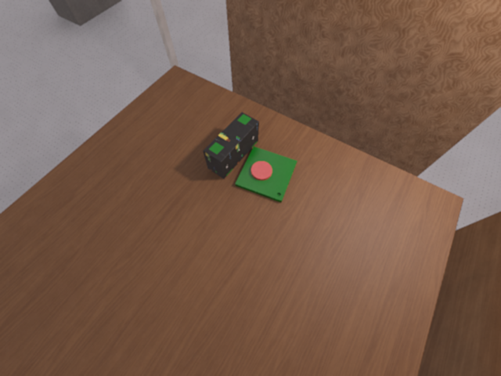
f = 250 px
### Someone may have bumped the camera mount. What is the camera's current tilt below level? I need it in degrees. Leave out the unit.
63

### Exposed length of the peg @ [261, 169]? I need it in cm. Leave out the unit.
0.8

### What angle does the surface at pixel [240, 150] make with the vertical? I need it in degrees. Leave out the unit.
0

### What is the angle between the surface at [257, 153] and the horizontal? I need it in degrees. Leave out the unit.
0

